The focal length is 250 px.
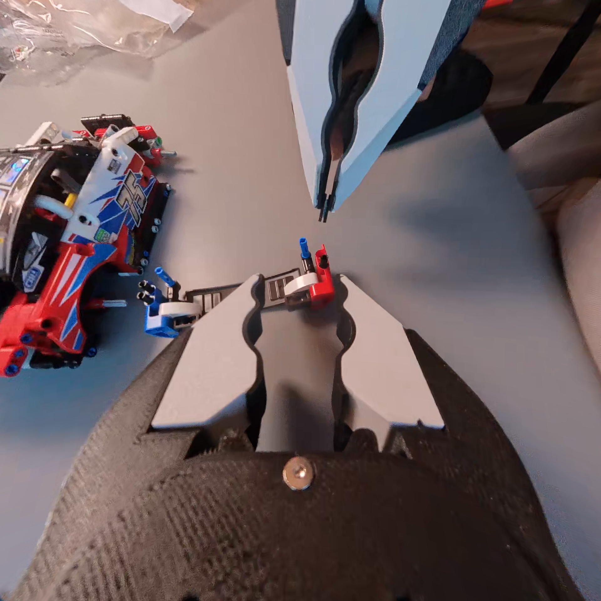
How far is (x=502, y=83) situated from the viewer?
4.433 feet

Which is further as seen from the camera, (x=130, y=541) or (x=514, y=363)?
(x=514, y=363)

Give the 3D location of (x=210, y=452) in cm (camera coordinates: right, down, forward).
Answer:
(-2.4, 4.0, 6.7)

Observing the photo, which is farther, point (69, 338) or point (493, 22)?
point (493, 22)

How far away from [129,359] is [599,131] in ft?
1.327

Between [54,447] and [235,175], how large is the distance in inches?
9.40

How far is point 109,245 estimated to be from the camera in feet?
0.554

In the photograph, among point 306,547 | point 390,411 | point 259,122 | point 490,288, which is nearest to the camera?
point 306,547

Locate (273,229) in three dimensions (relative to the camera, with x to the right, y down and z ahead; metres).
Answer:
(-0.022, -0.058, 0.206)

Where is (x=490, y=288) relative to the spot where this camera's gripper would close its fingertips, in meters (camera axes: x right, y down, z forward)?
(0.128, 0.007, 0.016)

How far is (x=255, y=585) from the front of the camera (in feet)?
0.123

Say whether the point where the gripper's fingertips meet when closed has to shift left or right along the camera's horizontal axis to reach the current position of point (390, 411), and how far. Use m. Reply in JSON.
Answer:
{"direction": "right", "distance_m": 0.023}

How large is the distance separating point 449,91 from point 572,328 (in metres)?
0.219

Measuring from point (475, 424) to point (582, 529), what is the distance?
0.127 meters

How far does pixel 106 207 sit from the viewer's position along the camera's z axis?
7.01 inches

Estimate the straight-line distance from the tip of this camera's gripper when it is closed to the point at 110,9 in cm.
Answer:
45.3

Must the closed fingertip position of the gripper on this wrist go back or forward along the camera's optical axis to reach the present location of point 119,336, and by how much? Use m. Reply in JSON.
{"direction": "forward", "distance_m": 0.026}

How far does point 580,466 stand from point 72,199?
0.369m

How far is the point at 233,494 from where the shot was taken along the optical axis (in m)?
0.047

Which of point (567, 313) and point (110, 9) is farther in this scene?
point (110, 9)

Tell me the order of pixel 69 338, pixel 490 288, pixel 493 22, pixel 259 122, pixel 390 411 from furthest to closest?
pixel 493 22
pixel 259 122
pixel 490 288
pixel 69 338
pixel 390 411

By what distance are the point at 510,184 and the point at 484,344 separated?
0.142 meters

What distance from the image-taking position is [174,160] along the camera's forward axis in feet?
0.826

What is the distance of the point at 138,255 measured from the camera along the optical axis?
194mm

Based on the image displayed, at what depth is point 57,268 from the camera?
14.7 cm

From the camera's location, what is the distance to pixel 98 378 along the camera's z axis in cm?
16.8

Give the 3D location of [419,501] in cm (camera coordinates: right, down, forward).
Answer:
(2.2, 3.7, 4.6)
